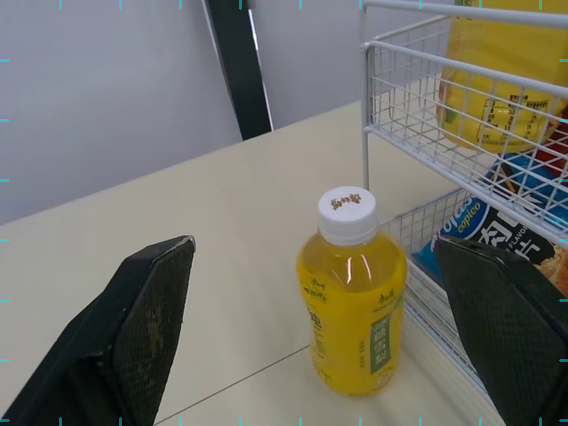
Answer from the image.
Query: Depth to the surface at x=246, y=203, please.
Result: About 44.9cm.
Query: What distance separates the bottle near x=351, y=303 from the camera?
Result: About 18.0cm.
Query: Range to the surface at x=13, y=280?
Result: About 40.4cm.
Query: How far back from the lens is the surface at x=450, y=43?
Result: About 18.9cm.
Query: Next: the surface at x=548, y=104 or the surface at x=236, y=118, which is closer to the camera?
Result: The surface at x=548, y=104.
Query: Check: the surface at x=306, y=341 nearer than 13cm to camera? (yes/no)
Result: No.
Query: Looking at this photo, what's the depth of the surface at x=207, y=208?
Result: About 45.7cm.
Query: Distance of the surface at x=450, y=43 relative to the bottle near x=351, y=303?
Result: About 15.0cm.
